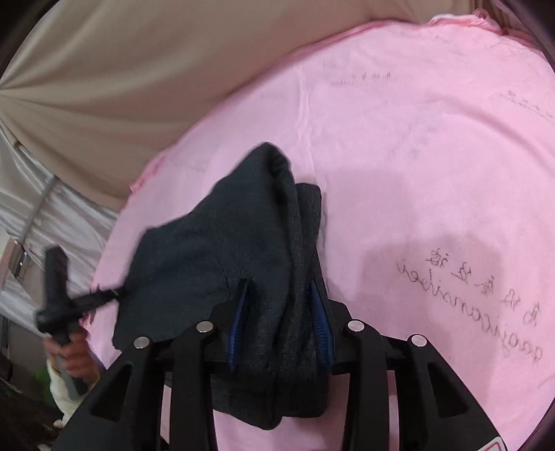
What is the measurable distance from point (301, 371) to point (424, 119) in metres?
0.212

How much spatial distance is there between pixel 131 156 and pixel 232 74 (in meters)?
0.515

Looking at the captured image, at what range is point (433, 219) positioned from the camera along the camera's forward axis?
0.099 meters

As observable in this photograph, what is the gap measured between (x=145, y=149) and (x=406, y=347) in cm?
84.7

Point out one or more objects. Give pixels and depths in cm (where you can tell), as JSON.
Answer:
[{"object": "pants", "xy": [215, 249]}, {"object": "pink sheet", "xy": [416, 173], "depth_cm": 11.9}]

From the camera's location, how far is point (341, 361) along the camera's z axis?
0.204 feet

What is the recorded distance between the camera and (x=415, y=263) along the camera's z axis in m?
0.095

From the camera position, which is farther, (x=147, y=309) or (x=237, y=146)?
(x=237, y=146)

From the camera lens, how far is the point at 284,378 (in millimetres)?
88

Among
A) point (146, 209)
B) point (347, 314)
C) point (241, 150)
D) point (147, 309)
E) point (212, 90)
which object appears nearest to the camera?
point (347, 314)

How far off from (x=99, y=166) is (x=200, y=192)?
0.685 meters

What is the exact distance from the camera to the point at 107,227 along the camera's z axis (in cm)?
79.5

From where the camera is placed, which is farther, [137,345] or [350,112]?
[350,112]

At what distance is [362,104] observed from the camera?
0.216 m

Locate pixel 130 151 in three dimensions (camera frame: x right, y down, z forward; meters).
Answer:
(-0.537, -0.303, 0.613)

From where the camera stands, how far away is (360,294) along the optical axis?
0.350ft

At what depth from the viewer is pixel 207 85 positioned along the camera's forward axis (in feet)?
1.380

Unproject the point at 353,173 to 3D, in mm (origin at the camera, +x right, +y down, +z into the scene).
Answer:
(59, -47, 154)
